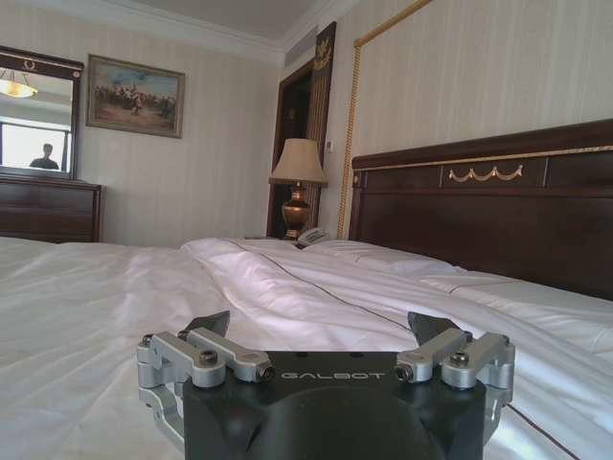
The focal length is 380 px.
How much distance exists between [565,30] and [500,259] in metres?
0.800

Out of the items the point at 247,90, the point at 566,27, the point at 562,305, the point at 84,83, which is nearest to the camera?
the point at 562,305

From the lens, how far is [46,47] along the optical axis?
9.862 ft

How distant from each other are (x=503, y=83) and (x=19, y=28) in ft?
11.496

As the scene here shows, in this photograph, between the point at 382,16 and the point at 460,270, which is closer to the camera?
the point at 460,270

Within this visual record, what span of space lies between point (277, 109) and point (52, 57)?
6.397ft

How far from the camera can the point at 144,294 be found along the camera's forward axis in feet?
2.824

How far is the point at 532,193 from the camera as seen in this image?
1270 millimetres

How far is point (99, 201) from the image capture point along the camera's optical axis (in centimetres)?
287.9

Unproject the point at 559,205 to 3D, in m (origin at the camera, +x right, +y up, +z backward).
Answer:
(0.825, 0.087, -1.191)

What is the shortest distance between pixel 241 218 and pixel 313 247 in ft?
6.597

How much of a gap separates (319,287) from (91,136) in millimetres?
3172

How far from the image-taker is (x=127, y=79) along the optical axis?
3255 millimetres

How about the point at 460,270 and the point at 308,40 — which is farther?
the point at 308,40

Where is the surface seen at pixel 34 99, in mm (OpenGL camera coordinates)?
(-2151, 1076, -2987)

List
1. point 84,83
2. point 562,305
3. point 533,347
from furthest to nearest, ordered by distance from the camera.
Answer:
point 84,83 > point 562,305 > point 533,347

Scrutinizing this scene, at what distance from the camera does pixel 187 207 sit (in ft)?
11.768

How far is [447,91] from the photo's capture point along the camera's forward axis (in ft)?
5.586

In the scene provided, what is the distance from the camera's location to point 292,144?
2.586m

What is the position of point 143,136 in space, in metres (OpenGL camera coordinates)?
(-1.435, 0.869, -3.367)

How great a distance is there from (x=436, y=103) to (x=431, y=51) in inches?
10.86

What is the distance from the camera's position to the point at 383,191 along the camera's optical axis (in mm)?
2047
